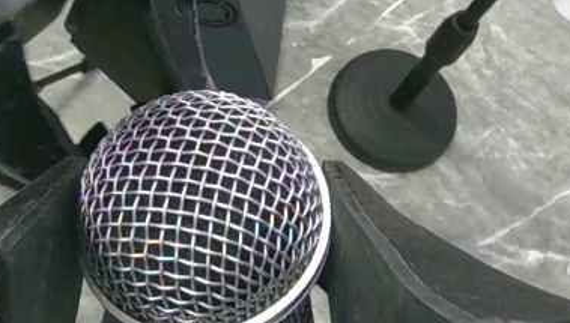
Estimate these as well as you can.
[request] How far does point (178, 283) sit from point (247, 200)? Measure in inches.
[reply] Approx. 0.8 inches.
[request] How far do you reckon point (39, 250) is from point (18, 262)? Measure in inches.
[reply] Approx. 0.4 inches.
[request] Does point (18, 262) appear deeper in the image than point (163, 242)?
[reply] No.
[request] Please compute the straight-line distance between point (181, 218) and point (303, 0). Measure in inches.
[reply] Approx. 19.6 inches.
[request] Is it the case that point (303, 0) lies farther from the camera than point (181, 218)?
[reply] Yes.
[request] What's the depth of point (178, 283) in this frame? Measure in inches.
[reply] Approx. 4.7 inches.
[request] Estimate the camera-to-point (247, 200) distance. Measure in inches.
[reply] Approx. 4.8 inches.
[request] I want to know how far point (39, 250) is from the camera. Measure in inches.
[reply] Approx. 4.1 inches.
